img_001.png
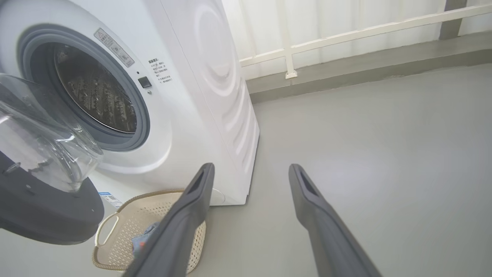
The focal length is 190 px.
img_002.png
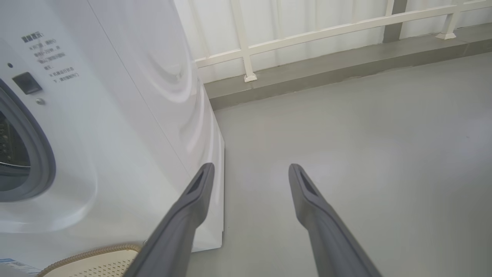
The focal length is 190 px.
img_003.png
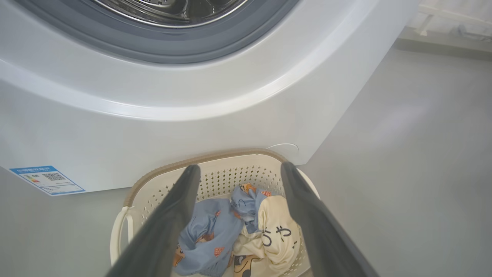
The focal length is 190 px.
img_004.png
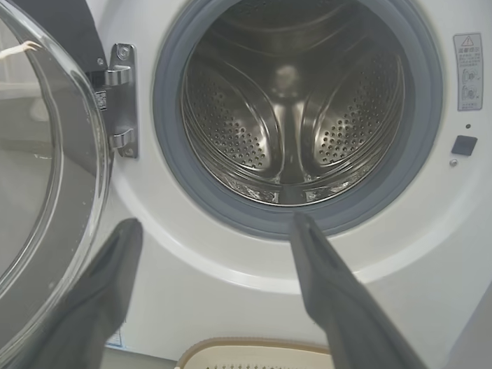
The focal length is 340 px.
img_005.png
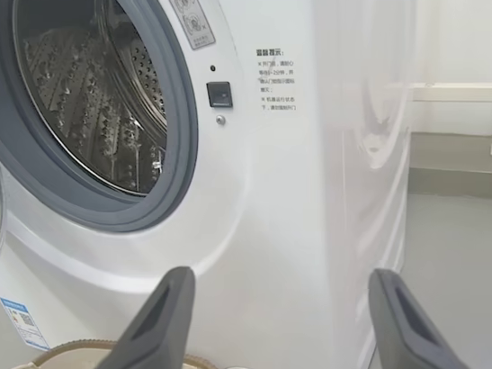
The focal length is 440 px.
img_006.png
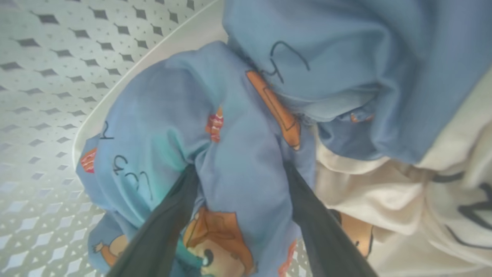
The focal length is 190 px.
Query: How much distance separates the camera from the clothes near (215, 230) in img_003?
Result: ~12.5 inches
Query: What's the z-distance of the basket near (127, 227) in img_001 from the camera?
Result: ~24.5 inches
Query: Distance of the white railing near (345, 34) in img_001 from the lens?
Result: ~40.6 inches
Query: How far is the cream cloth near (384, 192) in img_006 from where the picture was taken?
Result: ~3.5 inches
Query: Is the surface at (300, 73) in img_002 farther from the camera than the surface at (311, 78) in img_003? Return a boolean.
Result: true
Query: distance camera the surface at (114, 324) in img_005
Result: ~24.0 inches
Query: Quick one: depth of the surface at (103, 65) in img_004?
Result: ~14.1 inches
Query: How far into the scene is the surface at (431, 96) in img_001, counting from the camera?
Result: ~31.0 inches
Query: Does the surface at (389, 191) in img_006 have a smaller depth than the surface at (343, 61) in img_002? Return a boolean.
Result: true
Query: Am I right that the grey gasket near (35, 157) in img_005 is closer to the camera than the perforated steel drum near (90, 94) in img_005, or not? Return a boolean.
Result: true
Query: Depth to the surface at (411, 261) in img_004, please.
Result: ~17.7 inches
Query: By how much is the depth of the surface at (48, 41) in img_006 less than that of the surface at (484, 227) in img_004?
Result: 13.8 inches
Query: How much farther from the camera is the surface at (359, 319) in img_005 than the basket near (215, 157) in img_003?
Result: 7.2 inches
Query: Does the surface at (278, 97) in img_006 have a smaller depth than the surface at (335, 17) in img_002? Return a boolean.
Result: true
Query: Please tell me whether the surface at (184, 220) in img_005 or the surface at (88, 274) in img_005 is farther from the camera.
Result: the surface at (88, 274) in img_005
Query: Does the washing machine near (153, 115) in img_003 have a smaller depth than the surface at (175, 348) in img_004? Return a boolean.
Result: true
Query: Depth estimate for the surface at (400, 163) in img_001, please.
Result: ~23.5 inches
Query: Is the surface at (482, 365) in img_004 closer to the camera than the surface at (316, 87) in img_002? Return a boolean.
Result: true
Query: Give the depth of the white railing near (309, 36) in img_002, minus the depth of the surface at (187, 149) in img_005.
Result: 22.2 inches
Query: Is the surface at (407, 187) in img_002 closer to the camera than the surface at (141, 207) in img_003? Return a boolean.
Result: false
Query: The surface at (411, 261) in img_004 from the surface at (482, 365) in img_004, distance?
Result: ~17.6 inches
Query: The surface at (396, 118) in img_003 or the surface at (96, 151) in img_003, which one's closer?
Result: the surface at (96, 151) in img_003
